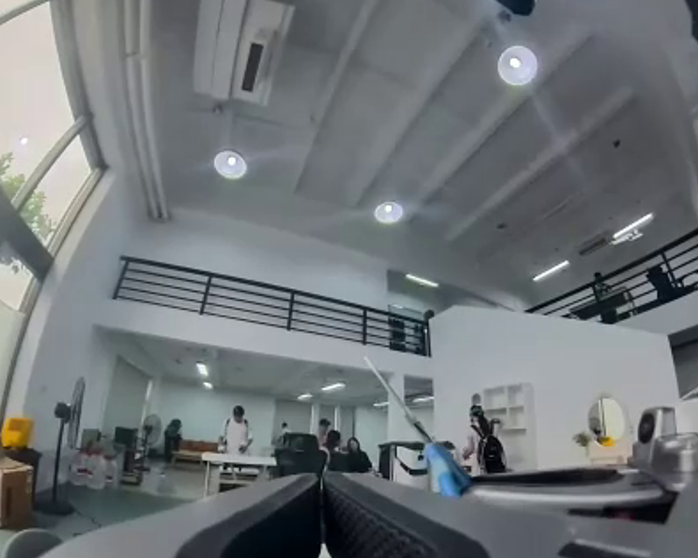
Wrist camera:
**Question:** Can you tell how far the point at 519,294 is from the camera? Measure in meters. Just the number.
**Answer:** 7.363

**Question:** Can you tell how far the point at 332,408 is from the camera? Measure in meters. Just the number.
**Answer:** 5.763

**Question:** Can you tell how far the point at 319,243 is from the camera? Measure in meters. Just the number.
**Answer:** 5.425

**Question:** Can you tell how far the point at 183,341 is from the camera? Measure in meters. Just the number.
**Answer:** 3.407

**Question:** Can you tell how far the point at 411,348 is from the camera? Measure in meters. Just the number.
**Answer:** 5.235

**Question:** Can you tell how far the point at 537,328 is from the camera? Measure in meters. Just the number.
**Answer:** 3.407

